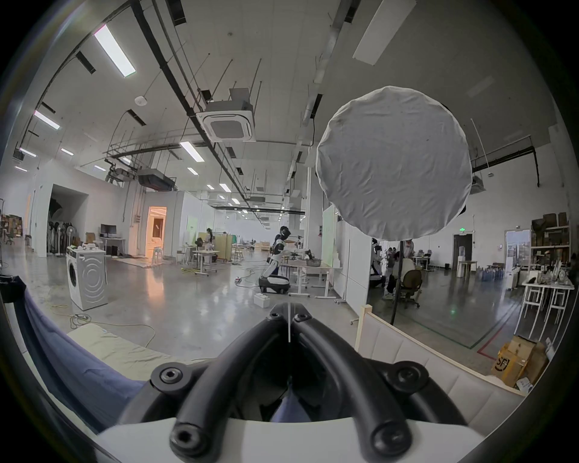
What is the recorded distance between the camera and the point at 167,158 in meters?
5.730

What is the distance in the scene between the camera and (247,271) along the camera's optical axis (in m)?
5.846

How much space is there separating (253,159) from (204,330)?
6.991m

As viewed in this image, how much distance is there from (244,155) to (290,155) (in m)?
2.058

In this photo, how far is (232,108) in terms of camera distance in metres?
2.310

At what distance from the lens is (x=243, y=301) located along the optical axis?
10.111 ft

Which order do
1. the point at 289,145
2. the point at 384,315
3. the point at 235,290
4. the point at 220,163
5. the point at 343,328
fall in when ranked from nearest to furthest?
the point at 343,328, the point at 384,315, the point at 235,290, the point at 220,163, the point at 289,145

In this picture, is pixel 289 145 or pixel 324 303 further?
pixel 289 145

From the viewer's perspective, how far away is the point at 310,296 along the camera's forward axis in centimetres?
369.2

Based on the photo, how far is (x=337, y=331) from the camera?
6.774ft

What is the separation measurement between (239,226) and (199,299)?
181.28 inches

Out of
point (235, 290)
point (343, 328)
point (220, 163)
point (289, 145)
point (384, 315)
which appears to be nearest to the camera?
point (343, 328)

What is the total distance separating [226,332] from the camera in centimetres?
184.9

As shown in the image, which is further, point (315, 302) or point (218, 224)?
point (218, 224)

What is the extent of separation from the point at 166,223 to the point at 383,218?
7.549m

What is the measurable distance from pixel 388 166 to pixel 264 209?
22.907ft

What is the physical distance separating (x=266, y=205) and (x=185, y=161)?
438.3cm

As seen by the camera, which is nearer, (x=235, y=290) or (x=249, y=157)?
(x=235, y=290)

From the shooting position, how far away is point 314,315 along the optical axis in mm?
2641

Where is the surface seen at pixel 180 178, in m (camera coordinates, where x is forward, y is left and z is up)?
(6.497, 4.962, 2.387)

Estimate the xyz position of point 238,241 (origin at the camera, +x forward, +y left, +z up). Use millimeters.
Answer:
(7054, 2171, -424)

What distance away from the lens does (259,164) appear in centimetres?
743.0

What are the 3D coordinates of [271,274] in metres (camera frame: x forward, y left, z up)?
(3.968, 0.434, -1.017)
